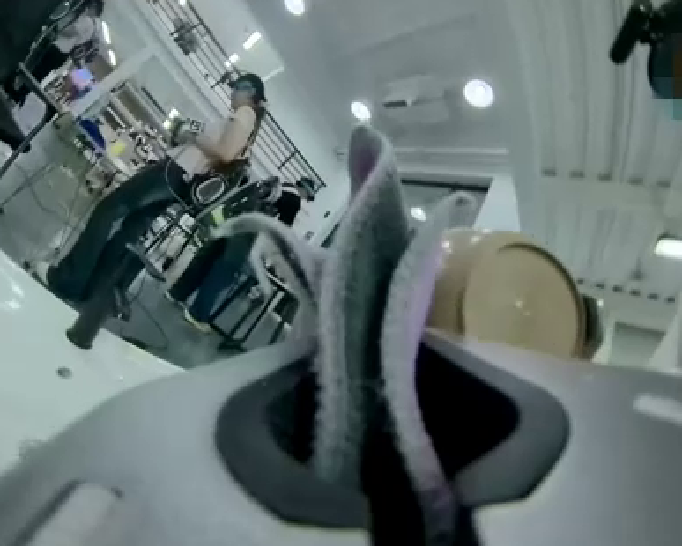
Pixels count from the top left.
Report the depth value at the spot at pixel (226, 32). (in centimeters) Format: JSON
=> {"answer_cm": 471.9}
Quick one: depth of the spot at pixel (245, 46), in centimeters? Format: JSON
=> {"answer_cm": 516.9}
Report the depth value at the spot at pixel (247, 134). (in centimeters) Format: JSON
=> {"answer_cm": 118.3}
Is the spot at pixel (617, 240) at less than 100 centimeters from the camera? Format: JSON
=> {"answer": false}
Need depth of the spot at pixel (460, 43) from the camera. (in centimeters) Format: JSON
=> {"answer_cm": 329.4}
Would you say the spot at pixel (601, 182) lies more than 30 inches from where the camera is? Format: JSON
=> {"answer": true}
